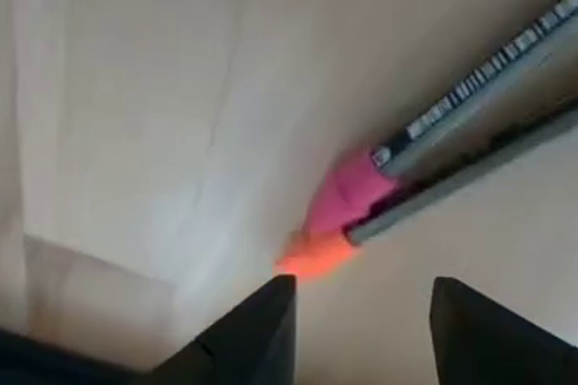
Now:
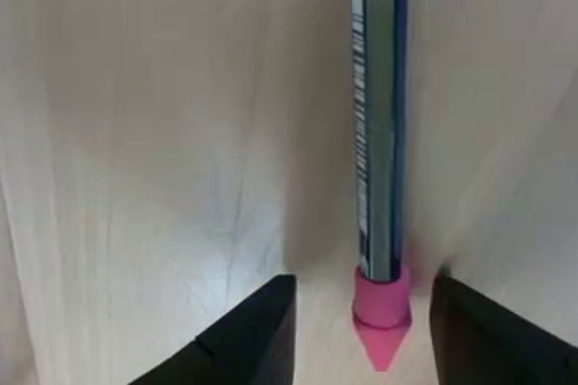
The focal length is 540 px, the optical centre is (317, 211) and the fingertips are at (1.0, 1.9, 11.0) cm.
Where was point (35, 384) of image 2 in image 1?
[19, 229]
